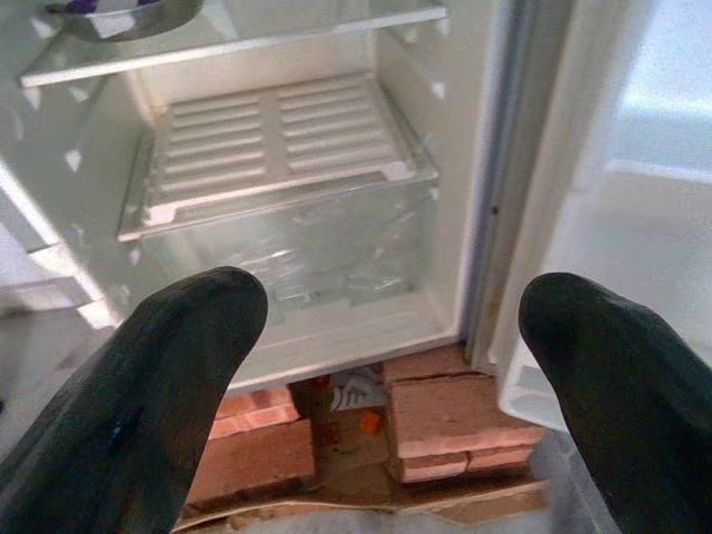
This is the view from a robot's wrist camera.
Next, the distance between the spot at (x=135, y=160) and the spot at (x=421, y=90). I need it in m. 0.368 meters or so.
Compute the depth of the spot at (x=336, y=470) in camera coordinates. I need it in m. I'd say 0.752 meters.
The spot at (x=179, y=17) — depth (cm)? Somewhere near 41.6 centimeters.
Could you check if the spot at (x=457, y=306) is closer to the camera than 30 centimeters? No
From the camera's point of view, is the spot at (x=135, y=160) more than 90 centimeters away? No
